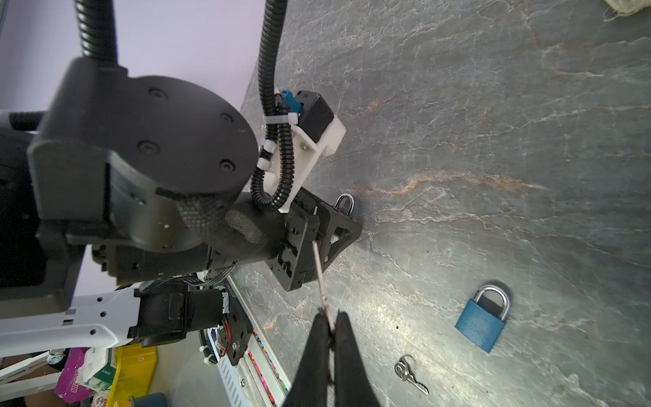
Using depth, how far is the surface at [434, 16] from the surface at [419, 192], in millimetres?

Just about 188 mm.

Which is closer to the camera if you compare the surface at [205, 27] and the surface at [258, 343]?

the surface at [258, 343]

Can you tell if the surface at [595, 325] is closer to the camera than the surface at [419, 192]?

Yes.

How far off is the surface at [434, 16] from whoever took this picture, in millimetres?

I'd say 253 mm.

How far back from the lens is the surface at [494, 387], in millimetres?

I'd say 164 mm.

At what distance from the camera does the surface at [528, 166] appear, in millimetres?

174 mm, roughly.

